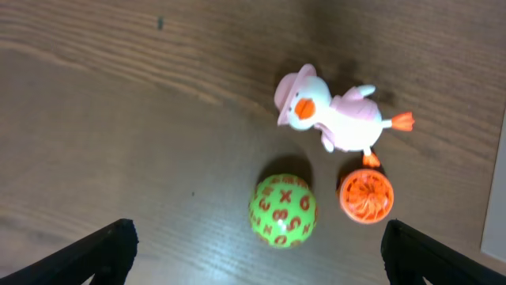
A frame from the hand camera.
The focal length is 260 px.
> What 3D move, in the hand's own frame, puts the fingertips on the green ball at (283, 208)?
2.4 cm to the right, 7.1 cm down, 9.7 cm forward.
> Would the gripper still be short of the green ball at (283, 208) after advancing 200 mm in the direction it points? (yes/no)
No.
